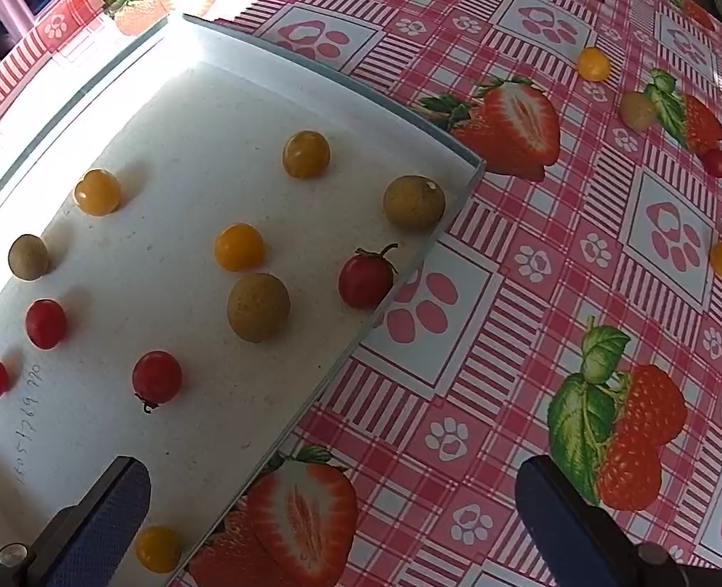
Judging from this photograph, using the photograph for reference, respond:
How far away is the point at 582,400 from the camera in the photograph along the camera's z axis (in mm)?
183

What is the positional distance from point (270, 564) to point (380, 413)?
8.3 centimetres

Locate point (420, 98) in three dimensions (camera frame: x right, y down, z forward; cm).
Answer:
(3.4, -11.1, 23.0)

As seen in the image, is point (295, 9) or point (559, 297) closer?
point (559, 297)

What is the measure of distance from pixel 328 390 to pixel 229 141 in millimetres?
137

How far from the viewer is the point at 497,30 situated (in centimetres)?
25.4

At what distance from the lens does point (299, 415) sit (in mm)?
145

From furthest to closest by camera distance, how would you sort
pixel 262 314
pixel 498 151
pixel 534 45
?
1. pixel 534 45
2. pixel 498 151
3. pixel 262 314

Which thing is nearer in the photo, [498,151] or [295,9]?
[498,151]

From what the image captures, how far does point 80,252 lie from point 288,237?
0.112 metres

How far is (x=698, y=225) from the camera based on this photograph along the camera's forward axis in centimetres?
21.6

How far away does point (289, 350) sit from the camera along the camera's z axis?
183mm

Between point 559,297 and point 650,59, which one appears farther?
point 650,59

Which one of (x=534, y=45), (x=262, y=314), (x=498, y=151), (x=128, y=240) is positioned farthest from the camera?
(x=534, y=45)

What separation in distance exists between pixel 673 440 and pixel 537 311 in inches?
4.19

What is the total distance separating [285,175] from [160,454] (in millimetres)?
143

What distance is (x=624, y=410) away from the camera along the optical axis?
0.182m

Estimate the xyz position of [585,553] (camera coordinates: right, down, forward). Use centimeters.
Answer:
(4.6, 4.9, 6.7)

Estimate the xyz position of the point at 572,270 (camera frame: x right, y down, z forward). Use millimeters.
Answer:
(106, -13, 202)

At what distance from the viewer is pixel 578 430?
179mm

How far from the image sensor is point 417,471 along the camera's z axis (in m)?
0.173

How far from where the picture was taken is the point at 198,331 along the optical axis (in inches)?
7.23

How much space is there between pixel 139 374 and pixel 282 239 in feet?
0.286
